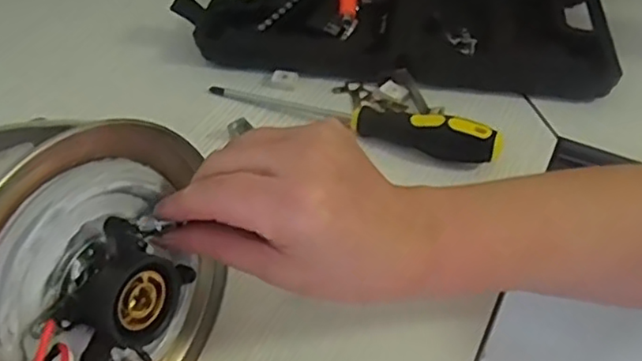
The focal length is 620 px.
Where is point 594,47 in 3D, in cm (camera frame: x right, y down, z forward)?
(22.0, -10.8, 48.1)

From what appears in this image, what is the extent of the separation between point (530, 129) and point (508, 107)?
0.080ft

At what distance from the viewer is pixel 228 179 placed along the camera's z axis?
0.26 meters

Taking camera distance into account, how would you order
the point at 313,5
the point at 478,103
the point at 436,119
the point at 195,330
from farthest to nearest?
the point at 313,5 → the point at 478,103 → the point at 436,119 → the point at 195,330

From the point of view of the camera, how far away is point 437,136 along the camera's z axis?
0.43 metres

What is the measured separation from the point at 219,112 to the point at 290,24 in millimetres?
102

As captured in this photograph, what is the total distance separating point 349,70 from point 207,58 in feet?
0.38

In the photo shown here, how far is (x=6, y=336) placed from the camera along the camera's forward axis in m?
0.24

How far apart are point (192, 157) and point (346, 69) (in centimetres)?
23.9

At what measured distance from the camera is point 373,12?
0.55 meters

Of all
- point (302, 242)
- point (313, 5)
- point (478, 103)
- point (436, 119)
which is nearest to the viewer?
point (302, 242)

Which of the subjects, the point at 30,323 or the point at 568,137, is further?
the point at 568,137

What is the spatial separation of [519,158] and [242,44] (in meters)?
0.24

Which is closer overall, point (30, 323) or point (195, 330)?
point (30, 323)

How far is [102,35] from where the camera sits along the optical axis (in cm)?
54.6

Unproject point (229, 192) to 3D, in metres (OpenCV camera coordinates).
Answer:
(-0.036, 0.005, 0.253)

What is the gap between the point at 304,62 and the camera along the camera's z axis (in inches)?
20.08

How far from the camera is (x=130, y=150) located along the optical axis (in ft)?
0.92

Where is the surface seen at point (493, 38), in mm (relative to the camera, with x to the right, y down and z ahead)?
(148, -122, 518)

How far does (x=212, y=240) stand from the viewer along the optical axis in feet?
0.90

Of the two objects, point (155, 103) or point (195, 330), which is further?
point (155, 103)

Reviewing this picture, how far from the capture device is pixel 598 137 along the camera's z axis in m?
0.45

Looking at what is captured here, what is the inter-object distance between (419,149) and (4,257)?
0.28 metres
